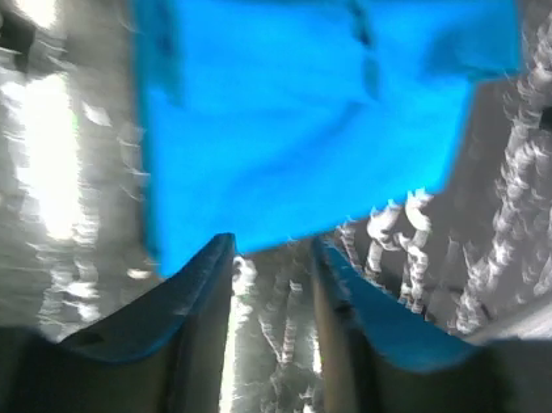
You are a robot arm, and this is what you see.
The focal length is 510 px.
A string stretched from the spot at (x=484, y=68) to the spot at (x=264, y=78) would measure 14.1 centimeters.
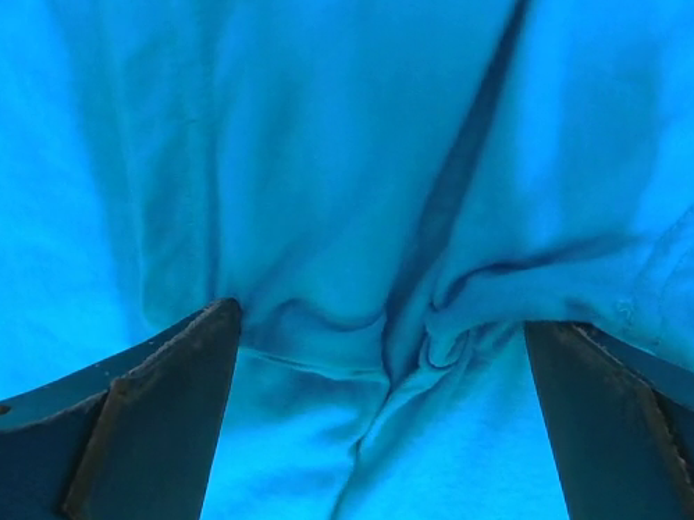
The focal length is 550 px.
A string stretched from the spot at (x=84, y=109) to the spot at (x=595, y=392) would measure 13.5 centimeters.
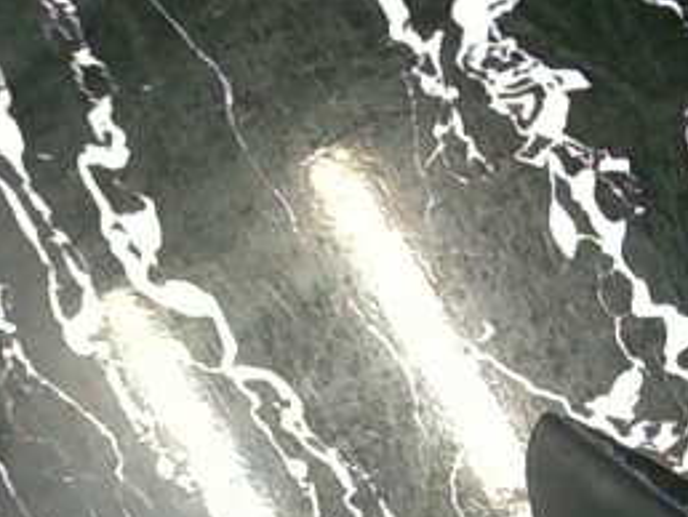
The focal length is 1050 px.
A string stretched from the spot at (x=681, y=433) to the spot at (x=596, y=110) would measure 9.8 centimeters.
